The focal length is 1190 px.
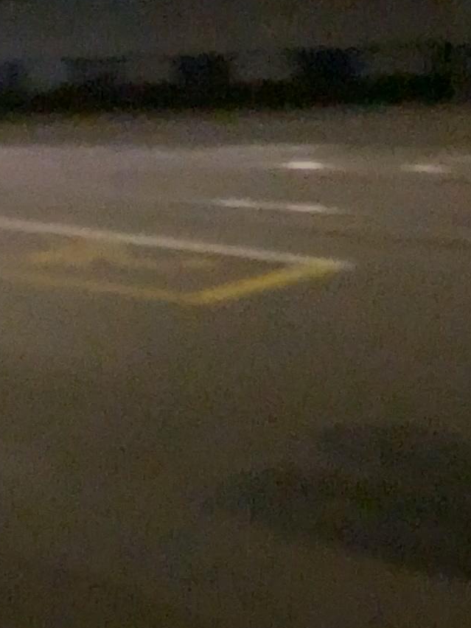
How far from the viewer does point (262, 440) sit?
15.7 ft

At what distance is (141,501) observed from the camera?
14.7 ft

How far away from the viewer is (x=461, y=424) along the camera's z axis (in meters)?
4.68

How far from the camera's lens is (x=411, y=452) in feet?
14.9
